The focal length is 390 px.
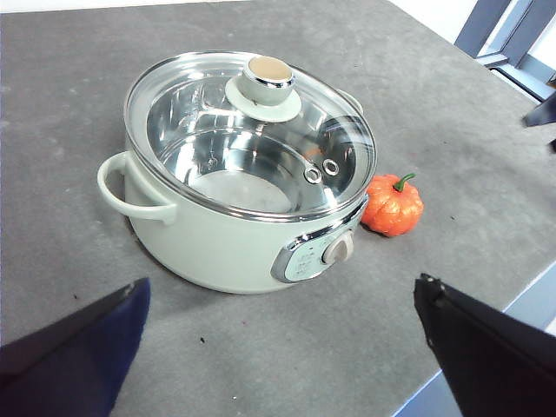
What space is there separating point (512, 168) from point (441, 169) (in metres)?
0.151

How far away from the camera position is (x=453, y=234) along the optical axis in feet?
1.811

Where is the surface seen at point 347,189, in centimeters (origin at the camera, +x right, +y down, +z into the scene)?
(6.0, -1.8, 37.3)

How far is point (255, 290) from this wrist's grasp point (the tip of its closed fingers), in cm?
25.6

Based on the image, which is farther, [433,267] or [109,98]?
[109,98]

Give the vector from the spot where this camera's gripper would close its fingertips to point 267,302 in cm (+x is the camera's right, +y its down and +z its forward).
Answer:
(-1.8, 7.2, 28.2)

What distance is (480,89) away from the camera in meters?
0.876

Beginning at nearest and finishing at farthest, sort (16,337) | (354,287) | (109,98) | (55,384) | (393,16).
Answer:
(55,384) < (16,337) < (354,287) < (109,98) < (393,16)

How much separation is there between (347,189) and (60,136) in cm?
36.7

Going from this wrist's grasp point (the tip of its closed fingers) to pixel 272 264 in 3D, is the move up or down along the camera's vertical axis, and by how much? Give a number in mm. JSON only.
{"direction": "down", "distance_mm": 23}

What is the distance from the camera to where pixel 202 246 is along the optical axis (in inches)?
13.16

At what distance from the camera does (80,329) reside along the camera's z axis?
94 millimetres

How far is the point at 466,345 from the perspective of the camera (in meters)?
0.104

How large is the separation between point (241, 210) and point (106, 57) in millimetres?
466

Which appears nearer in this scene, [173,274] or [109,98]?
[173,274]

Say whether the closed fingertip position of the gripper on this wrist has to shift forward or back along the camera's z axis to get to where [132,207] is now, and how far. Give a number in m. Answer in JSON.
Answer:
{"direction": "forward", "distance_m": 0.168}

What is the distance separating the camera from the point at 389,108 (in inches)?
28.82

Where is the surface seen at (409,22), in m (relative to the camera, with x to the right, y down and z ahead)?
(0.332, -0.497, 1.054)

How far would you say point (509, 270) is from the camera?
53.1 centimetres

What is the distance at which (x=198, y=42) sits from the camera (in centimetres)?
72.5

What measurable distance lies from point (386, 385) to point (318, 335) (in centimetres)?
7.9

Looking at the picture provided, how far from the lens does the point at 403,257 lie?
19.75 inches

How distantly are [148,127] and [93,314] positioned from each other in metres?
0.288

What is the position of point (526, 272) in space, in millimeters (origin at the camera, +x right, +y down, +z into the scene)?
(326, 86, 536)

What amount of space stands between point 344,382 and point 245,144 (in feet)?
0.950

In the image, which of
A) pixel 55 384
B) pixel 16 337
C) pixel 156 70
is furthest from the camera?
pixel 156 70

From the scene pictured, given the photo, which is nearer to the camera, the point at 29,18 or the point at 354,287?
the point at 354,287
